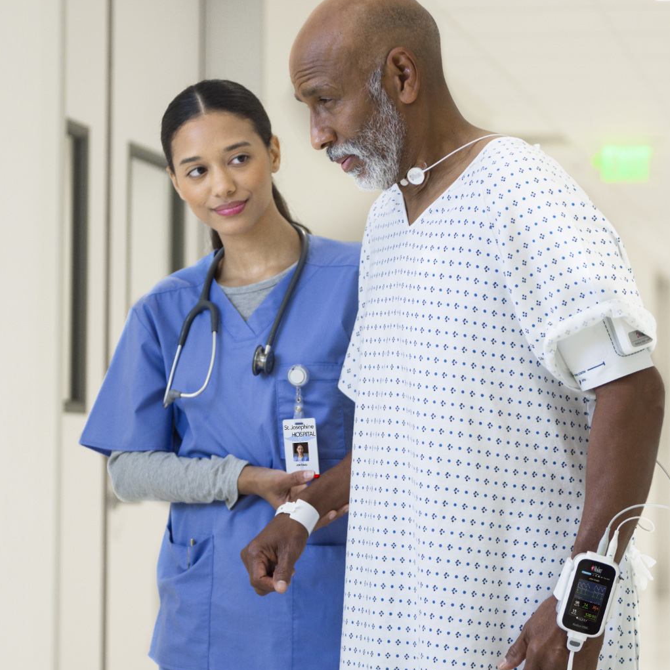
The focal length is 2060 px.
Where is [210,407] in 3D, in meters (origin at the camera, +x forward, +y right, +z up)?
(3.21, -0.19, -0.11)

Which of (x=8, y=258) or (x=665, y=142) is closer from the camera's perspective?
(x=8, y=258)

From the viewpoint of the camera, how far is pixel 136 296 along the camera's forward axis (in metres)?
6.46

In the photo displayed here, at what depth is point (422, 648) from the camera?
2407mm

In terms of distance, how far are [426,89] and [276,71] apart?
4710 mm

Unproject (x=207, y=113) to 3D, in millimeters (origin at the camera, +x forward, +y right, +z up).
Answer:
(3289, -204, 355)

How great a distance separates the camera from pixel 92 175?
5.92m

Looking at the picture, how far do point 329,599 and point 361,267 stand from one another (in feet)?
1.65

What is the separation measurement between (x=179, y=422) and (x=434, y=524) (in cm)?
105

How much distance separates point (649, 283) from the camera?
20802 millimetres

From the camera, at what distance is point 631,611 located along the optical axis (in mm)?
2471

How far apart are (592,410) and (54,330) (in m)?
2.80

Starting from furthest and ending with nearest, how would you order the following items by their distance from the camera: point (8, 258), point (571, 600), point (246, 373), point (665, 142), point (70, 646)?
1. point (665, 142)
2. point (70, 646)
3. point (8, 258)
4. point (246, 373)
5. point (571, 600)

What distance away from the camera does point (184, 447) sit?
10.7 ft

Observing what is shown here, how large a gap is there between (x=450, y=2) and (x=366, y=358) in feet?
20.5

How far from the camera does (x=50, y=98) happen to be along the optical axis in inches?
198

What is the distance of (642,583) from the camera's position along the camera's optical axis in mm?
2406

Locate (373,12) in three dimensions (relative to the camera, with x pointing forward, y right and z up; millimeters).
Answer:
(2621, 49, 412)

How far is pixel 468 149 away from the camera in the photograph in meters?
2.60

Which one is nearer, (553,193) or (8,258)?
(553,193)

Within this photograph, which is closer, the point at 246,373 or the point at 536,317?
the point at 536,317

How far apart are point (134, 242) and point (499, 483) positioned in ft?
13.8

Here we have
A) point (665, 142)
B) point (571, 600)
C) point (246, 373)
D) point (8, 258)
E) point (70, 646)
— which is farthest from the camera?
point (665, 142)
